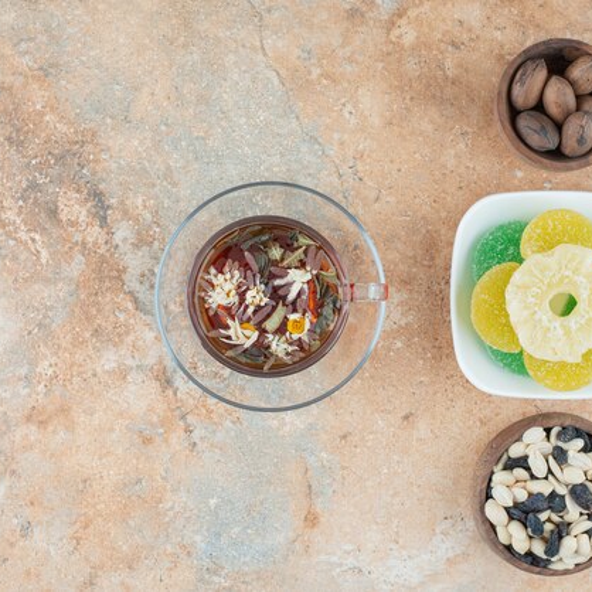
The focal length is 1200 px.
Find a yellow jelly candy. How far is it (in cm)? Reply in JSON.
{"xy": [494, 309], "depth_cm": 72.6}
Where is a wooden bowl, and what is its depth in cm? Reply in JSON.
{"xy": [503, 446], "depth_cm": 78.0}
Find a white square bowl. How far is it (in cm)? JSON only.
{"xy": [527, 208], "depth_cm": 75.2}
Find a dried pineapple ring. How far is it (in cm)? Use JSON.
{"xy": [554, 283], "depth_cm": 69.3}
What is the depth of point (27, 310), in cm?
79.7
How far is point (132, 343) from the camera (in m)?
0.793
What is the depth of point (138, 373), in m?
0.793
